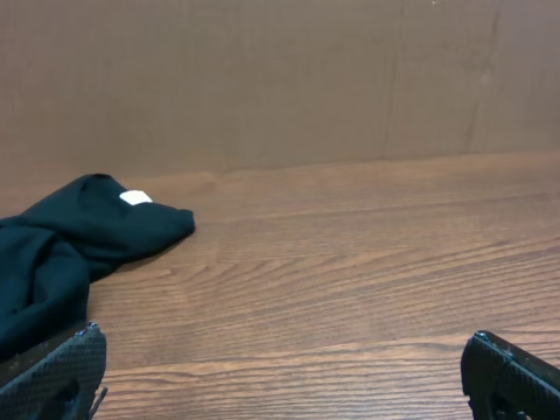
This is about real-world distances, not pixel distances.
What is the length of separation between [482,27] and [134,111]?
0.517m

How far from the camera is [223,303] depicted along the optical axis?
0.350 metres

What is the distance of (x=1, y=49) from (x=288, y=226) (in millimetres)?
443

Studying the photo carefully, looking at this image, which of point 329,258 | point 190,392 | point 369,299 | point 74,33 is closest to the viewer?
point 190,392

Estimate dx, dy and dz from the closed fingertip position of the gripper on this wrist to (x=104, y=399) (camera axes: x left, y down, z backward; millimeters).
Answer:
(126, 101, -175)

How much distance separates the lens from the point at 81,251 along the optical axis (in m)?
0.369

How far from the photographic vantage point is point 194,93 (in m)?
0.551

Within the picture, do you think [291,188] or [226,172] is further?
[226,172]

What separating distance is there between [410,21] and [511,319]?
1.349ft

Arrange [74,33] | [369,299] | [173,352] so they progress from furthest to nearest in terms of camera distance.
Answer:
[74,33]
[369,299]
[173,352]

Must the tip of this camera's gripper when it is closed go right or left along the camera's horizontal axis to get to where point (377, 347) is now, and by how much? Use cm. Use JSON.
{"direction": "right", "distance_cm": 7.7}

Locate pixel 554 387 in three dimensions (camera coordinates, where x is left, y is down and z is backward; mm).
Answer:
(-48, 31, -65)

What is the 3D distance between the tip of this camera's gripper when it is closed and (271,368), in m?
0.210

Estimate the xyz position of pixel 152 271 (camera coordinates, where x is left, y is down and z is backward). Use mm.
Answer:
(133, 64, -396)

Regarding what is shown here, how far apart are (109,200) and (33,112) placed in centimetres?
18.7

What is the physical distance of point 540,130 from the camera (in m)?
0.630

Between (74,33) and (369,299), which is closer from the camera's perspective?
(369,299)

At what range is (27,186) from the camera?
1.954 ft

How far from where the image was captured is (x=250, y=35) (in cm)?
51.5

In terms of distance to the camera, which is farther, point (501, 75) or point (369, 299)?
point (501, 75)

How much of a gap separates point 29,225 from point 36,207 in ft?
0.511

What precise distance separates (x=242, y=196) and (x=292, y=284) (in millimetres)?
199

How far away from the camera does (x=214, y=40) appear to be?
0.515 meters

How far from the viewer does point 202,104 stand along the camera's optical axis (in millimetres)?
560

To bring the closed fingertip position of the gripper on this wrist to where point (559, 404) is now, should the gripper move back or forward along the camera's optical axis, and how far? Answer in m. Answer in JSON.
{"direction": "back", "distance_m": 0.032}

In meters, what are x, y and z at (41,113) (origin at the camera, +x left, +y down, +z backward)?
(0.343, -0.138, -0.548)

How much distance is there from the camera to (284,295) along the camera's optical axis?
356 mm
